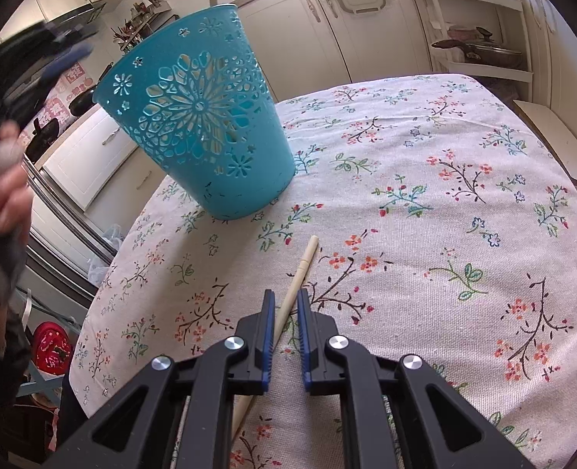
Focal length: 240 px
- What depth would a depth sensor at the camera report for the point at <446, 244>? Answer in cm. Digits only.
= 11.4
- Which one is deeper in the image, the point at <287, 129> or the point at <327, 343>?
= point at <287, 129>
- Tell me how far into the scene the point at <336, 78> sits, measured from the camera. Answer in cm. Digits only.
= 85.3
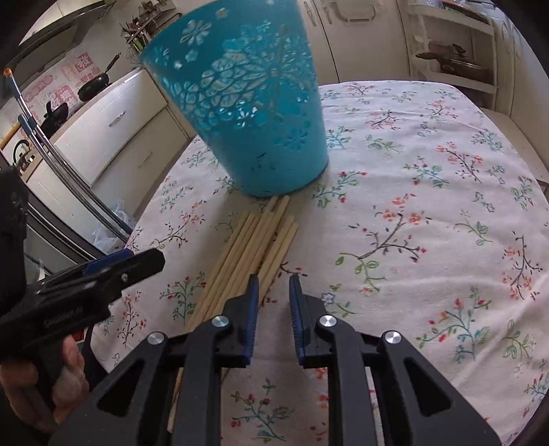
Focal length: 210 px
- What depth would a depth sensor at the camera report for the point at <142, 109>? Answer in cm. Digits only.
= 93.7
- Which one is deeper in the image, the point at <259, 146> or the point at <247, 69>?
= point at <259, 146>
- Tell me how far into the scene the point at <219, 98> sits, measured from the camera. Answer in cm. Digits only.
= 11.2
